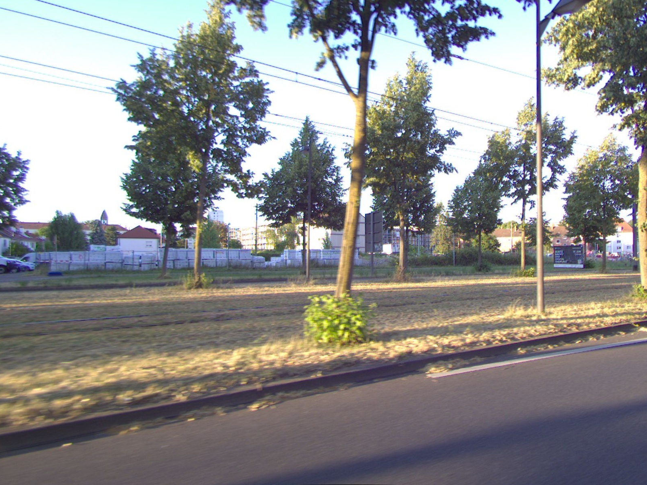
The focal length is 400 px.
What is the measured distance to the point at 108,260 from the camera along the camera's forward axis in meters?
36.2

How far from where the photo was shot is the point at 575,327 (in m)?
6.51

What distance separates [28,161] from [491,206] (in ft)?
126

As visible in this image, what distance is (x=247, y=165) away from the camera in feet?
56.2

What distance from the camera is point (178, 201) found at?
1020 inches

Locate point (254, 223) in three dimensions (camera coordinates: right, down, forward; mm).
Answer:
(-9511, -2592, 56702)

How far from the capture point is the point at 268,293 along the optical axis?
485 inches

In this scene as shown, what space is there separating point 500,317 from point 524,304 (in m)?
2.35

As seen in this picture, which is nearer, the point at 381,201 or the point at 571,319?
the point at 571,319

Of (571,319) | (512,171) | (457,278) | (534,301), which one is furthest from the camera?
(512,171)

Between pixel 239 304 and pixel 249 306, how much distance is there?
1.27 feet

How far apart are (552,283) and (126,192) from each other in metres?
24.4

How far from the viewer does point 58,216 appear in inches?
1803

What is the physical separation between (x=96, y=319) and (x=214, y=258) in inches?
1282

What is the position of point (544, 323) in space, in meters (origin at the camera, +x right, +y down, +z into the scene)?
(3.71, 1.31, 6.43)

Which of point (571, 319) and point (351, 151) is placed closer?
point (351, 151)

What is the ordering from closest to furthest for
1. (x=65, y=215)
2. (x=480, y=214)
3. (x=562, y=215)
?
(x=480, y=214) < (x=65, y=215) < (x=562, y=215)

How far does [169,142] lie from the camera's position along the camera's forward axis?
620 inches

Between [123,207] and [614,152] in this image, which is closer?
[123,207]

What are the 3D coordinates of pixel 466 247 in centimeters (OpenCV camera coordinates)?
(1998, 74, 5427)

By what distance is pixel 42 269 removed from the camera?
32563mm

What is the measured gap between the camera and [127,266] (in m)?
35.7

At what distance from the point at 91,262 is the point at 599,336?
37.1 m
